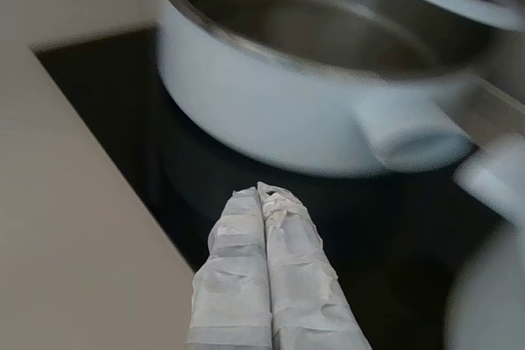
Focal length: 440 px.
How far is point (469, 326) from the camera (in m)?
0.285
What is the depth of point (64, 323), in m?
0.286
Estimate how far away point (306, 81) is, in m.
0.333
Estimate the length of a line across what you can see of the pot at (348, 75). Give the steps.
Actual size ≈ 28.4 cm
Endpoints: (161, 75), (478, 75)
Size in pixels = 478 − 161 = 317 px
